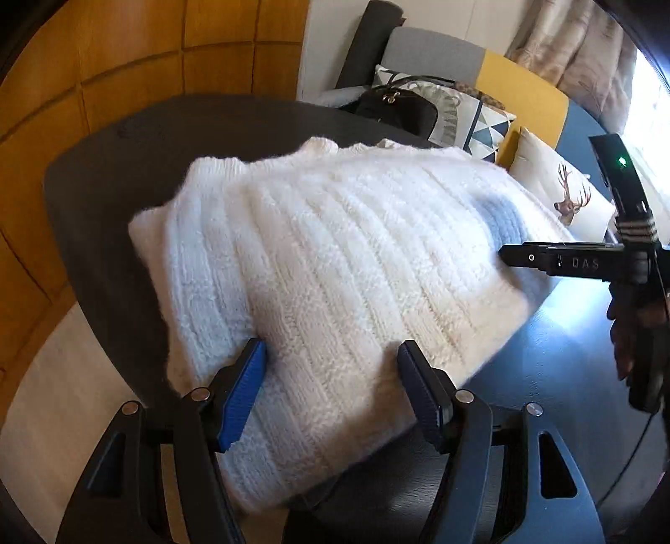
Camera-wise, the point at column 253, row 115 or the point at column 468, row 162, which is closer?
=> the point at column 468, row 162
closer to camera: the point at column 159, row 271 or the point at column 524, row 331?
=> the point at column 159, row 271
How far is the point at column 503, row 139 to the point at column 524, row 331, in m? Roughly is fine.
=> ~0.79 metres
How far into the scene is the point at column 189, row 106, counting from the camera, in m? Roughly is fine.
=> ~0.44 metres
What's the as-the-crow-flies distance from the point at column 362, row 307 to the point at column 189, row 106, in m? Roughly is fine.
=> ~0.65 metres
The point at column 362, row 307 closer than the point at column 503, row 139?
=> yes
